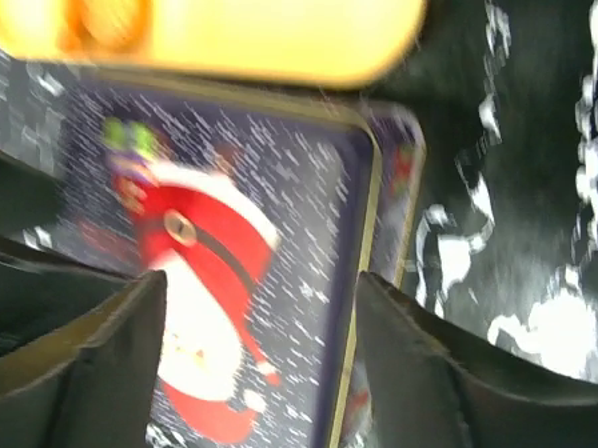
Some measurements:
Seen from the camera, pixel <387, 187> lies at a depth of 20 cm.
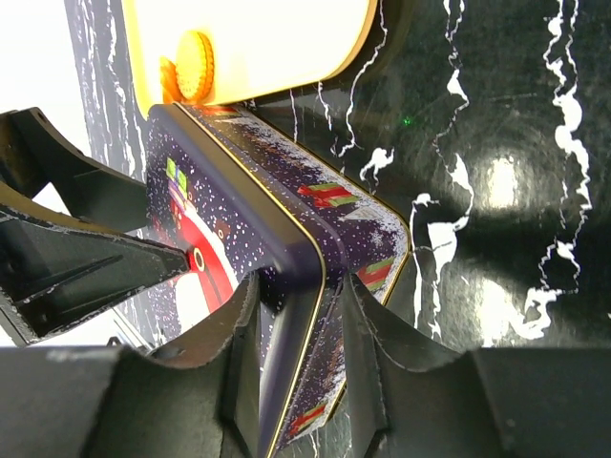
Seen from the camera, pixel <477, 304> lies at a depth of 15 cm.
